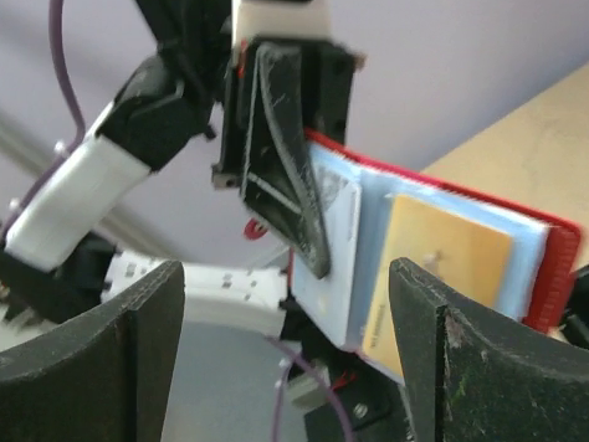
The estimated depth of the spot at pixel (568,184) from the camera is 588mm.
The distance of the spot at pixel (47,198) from the spot at pixel (234,61) is about 246mm.
The distance from the spot at pixel (568,184) to the spot at pixel (401,250) is 464mm.
Measured from the camera, the spot at pixel (234,61) is 266mm away.
Taking depth into account, the spot at pixel (507,85) and the spot at pixel (216,170) are 597mm apart.
The spot at pixel (47,198) has a depth from the camera of 418mm.
The depth of the spot at pixel (507,85) is 737mm.
The spot at pixel (206,52) and the spot at pixel (401,250) differ in depth, and the closer of them is the spot at pixel (401,250).
